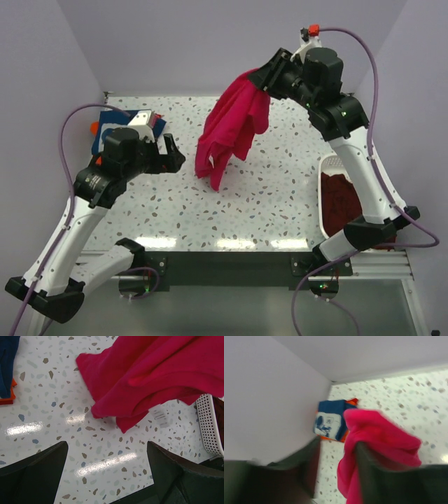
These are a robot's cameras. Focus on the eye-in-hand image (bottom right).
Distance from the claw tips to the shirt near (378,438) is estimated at 4 cm.
